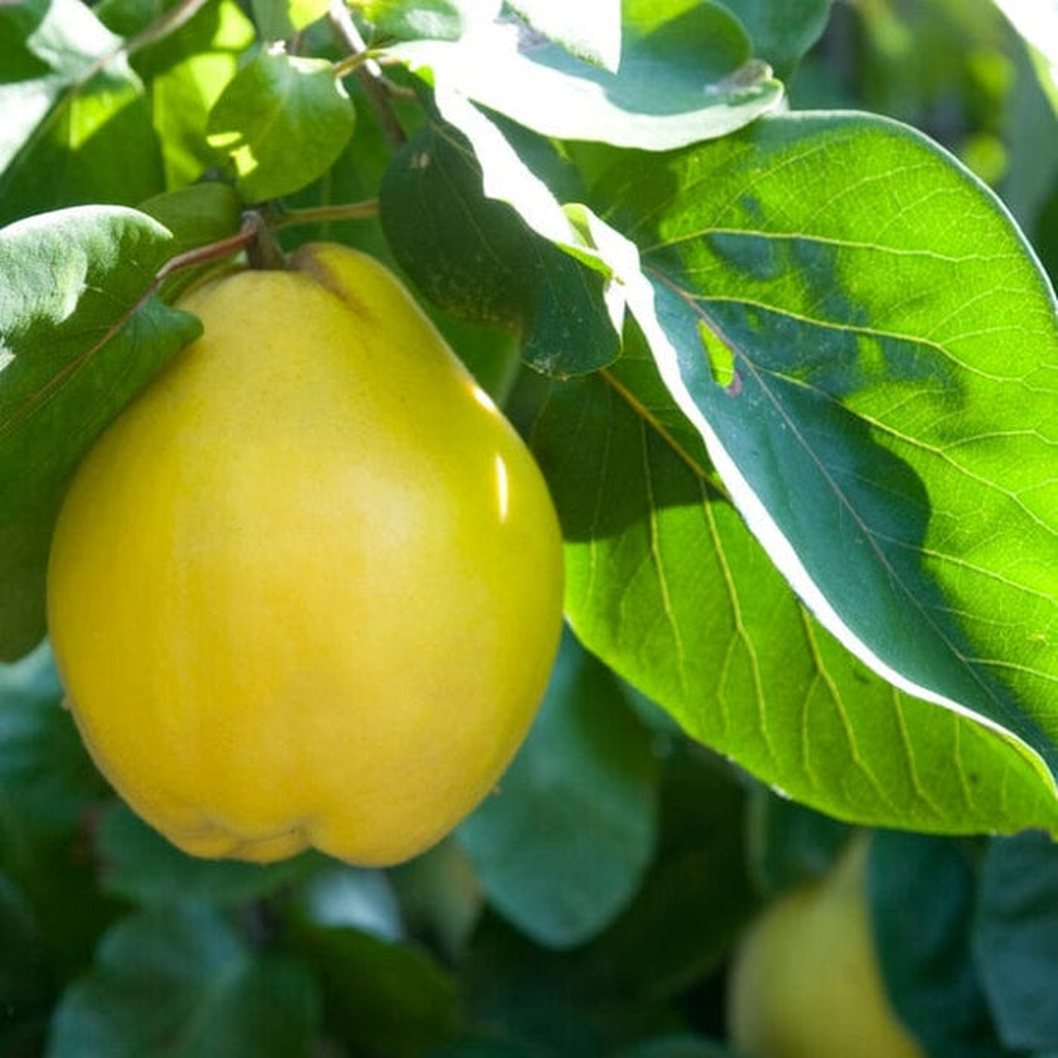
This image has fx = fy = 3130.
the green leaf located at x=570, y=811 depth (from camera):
0.665 metres
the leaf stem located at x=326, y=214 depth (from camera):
0.456 metres
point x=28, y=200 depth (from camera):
0.462 metres
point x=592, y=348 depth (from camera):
0.408 metres
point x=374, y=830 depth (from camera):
0.424 metres
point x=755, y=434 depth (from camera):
0.410 metres
